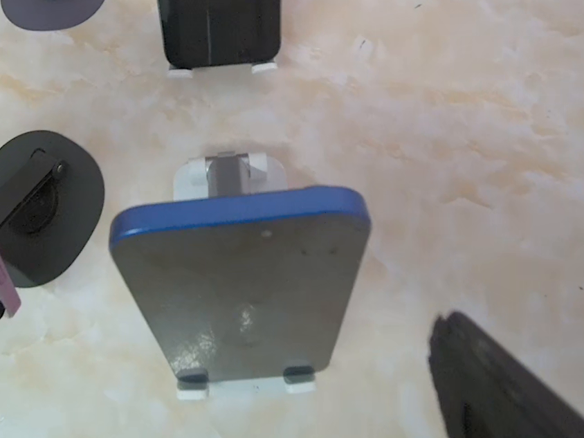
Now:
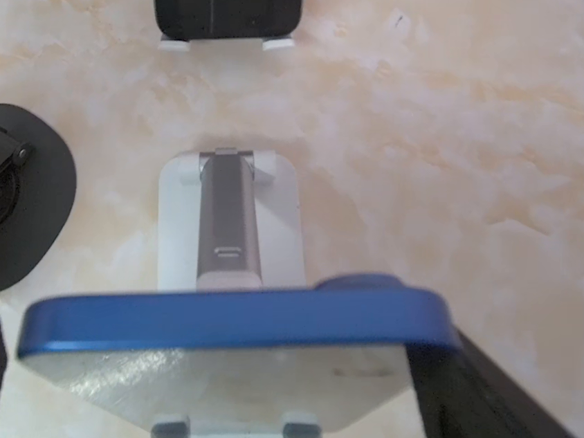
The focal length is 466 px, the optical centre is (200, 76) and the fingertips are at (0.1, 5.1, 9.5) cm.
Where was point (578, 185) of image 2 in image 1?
[514, 167]
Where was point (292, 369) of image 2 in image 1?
[268, 250]
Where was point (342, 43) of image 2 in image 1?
[317, 65]
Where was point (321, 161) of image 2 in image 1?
[304, 160]
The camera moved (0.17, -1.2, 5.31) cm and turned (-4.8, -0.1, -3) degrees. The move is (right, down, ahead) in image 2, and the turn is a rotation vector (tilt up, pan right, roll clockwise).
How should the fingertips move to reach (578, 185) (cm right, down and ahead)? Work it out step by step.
Same point in image 1: (514, 167)
Lens distortion: small
With the camera's turn undone = (514, 167) rotated by (4.8, 0.1, 3) degrees = (507, 143)
Shift in x = 507 - 578 = -71 px
Pixels from centre = 507 - 200 = 307 px
Depth = (focal length × move right - pixels from centre × move ahead) / shift = (466 × 0.17 - 307 × 5.31) / (-71) = (79.22 - 1630.17) / (-71) = -1550.95 / (-71) = 21.8 cm
Right of the camera ≈ 17.7 cm
Down from the camera ≈ 4.8 cm
Offset = (right, down, depth) - fingertips = (17.7, 4.8, 21.8) - (0.1, 5.1, 9.5) = (17.6, -0.3, 12.3) cm
Is that point where the fingertips would close? no
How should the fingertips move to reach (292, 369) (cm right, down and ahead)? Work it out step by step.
Same point in image 1: (268, 250)
Lens distortion: small
With the camera's turn undone = (268, 250) rotated by (4.8, 0.1, 3) degrees = (259, 210)
Shift in y = 210 - 369 = -159 px
Pixels from centre = 210 - 76 = 134 px
Depth = (focal length × move down - pixels from centre × move ahead) / shift = (466 × (-1.2) - 134 × 5.31) / (-159) = (-559.2 - 711.54) / (-159) = -1270.74 / (-159) = 8.0 cm
Right of the camera ≈ 1.6 cm
Down from the camera ≈ 4.7 cm
Offset = (right, down, depth) - fingertips = (1.6, 4.7, 8.0) - (0.1, 5.1, 9.5) = (1.5, -0.4, -1.5) cm
Is that point where the fingertips would close? maybe
